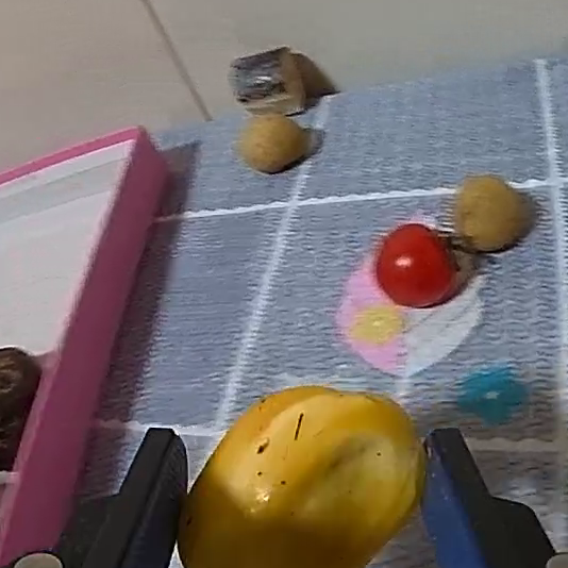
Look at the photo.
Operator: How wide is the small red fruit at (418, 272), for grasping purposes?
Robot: Around 1.0 in across.
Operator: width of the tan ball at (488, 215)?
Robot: It measures about 1.0 in.
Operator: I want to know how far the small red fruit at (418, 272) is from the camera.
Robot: Depth: 7.7 in.
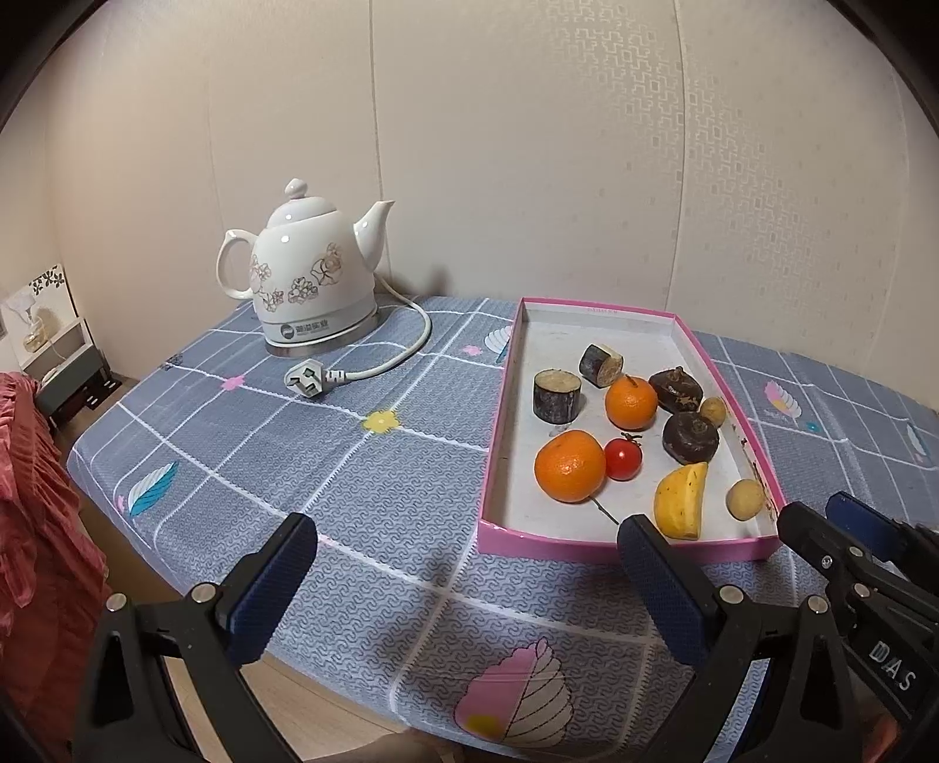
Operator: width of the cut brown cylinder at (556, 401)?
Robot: It measures about 1.3 in.
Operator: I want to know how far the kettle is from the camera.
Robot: Depth: 13.1 in.
